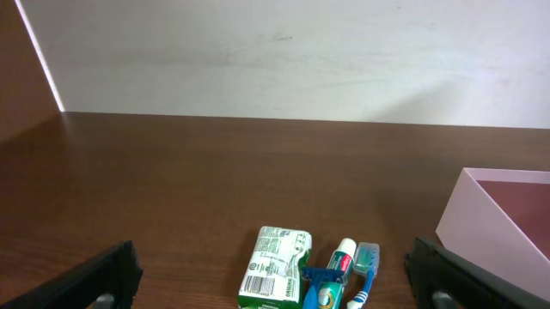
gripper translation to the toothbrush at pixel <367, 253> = 96mm to the right / 146mm down / 143mm forward.
